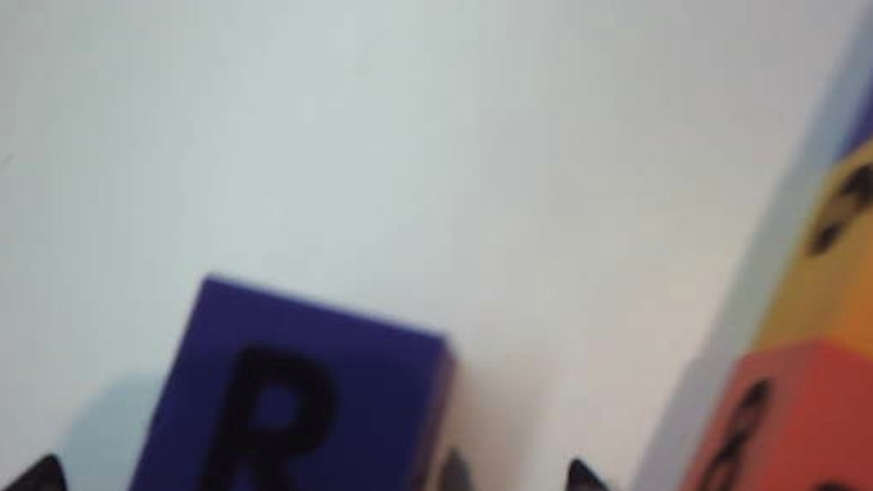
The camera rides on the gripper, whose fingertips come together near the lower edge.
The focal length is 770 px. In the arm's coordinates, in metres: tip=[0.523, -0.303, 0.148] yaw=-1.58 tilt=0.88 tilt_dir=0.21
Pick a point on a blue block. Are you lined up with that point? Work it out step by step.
Blue block: at (286, 457)
Spot straight below the gripper: (392, 479)
Gap right in the picture ≈ -0.019 m
Gap up in the picture ≈ 0.003 m
Picture right, in the arm's axes = (cos(yaw), sin(yaw)) = (cos(-1.58), sin(-1.58)) = (-0.009, -1.000)
Picture up, in the arm's axes = (-sin(yaw), cos(yaw)) = (1.000, -0.009)
Move = gap right * picture right + gap up * picture up = -0.019 * (-0.009, -1.000) + 0.003 * (1.000, -0.009) = (0.003, 0.019) m
New position = tip + move = (0.523, -0.303) + (0.003, 0.019) = (0.526, -0.284) m
Distance to move = sqrt(0.003^2 + 0.019^2) = 0.019 m
Lined up (within 0.02 m)? 0.019 < 0.02, so yes
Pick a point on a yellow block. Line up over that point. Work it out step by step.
Yellow block: at (848, 287)
Spot straight below the gripper: (392, 479)
Gap right in the picture ≈ 0.080 m
Gap up in the picture ≈ 0.034 m
Picture right, in the arm's axes = (cos(yaw), sin(yaw)) = (cos(-1.58), sin(-1.58)) = (-0.009, -1.000)
Picture up, in the arm's axes = (-sin(yaw), cos(yaw)) = (1.000, -0.009)
Move = gap right * picture right + gap up * picture up = 0.080 * (-0.009, -1.000) + 0.034 * (1.000, -0.009) = (0.033, -0.080) m
New position = tip + move = (0.523, -0.303) + (0.033, -0.080) = (0.556, -0.383) m
Distance to move = sqrt(0.033^2 + (-0.080)^2) = 0.087 m
Already lined up (within 0.02 m)? 0.087 >= 0.02, so no
